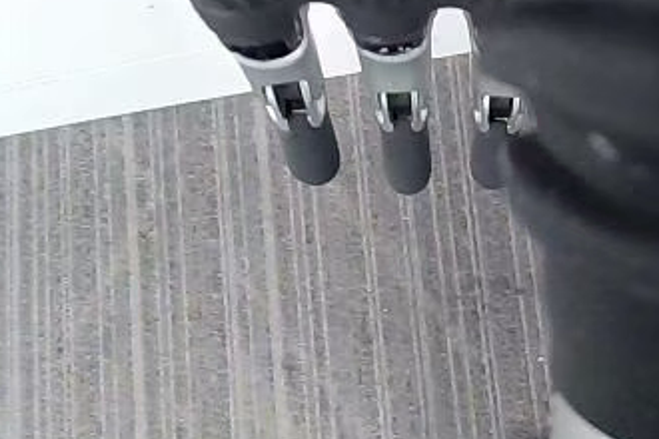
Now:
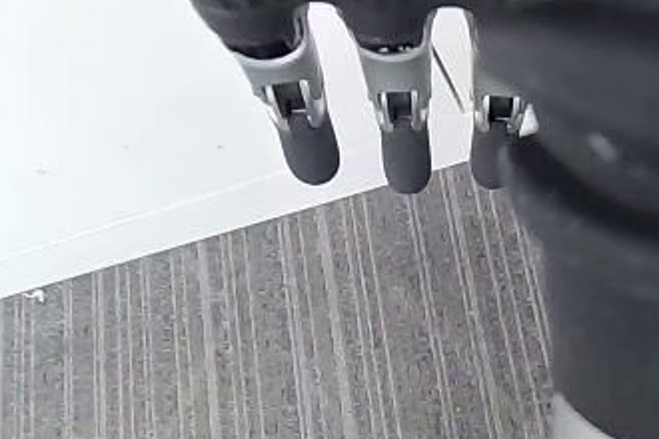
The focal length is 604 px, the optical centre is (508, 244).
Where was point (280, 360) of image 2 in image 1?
[207, 247]
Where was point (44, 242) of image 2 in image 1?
out of view
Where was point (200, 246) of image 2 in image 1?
[126, 120]
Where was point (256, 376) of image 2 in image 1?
[181, 261]
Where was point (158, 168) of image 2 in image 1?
[83, 31]
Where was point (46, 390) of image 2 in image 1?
out of view
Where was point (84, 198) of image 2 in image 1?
out of view
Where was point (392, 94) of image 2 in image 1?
on the gripper
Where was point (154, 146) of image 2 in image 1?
[80, 6]
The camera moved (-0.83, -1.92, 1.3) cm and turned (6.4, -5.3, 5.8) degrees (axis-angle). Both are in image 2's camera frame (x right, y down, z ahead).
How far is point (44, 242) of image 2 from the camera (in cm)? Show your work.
In image 1: out of view, so can't triangulate
Depth ≈ 70.5 cm
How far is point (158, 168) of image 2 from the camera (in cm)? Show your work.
In image 1: (83, 31)
Lens distortion: small
Corrected for the turn = (83, 31) rotated by (-6.4, 5.3, -5.8) degrees = (158, 151)
Shift in y = 151 − 168 = -17 px
Pixels from centre = 151 − 244 = -93 px
Depth = (focal length × move down − pixels from centre × move ahead) / shift = (604 × (-1.92) − (-93) × 1.3) / (-17) = (-1159.68 − (-120.9)) / (-17) = -1038.78 / (-17) = 61.1 cm
